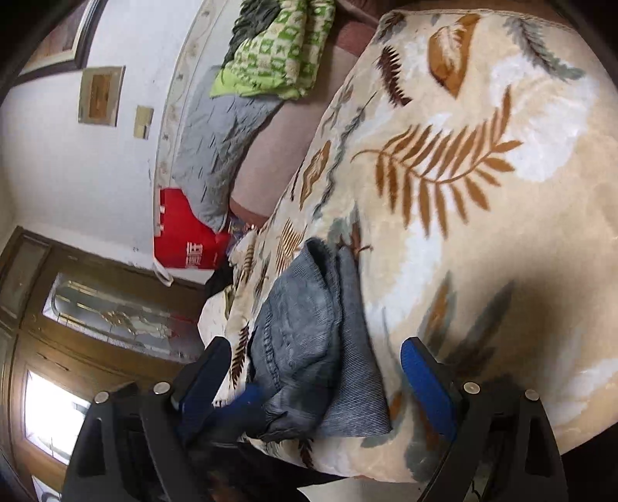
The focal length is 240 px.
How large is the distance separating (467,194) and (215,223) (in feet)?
2.917

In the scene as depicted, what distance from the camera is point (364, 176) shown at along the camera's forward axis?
239 millimetres

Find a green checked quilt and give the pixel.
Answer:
(278,54)

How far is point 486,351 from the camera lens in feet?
0.333

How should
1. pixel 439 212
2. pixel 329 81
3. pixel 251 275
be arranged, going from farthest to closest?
pixel 251 275
pixel 329 81
pixel 439 212

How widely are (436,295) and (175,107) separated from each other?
105.7cm

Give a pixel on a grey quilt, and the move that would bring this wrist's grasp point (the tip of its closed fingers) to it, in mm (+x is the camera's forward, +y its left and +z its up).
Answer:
(216, 147), offset (491, 295, 412)

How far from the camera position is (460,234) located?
0.441 ft

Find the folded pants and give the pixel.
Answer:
(309, 340)

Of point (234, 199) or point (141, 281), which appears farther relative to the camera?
point (141, 281)

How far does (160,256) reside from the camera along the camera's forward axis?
813 mm

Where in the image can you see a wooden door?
(77, 309)

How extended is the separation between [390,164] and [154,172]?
1160 mm

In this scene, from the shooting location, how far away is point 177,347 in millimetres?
1213

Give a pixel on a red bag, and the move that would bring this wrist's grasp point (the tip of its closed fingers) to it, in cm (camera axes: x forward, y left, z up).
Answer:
(185, 236), offset (72.1, 50.6, 17.1)

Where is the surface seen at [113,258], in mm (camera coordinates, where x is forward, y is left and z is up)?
(1221, 1376, 76)

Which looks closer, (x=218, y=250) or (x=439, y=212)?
(x=439, y=212)

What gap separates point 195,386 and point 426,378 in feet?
0.294

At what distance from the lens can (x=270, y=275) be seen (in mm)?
540

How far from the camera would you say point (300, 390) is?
197 millimetres

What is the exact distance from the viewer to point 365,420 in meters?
0.155

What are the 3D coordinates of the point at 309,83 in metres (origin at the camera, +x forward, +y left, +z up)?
(0.434, 0.007, 0.436)

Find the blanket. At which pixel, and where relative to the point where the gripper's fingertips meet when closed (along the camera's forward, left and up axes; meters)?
(483,232), offset (-0.012, -0.103, 0.059)
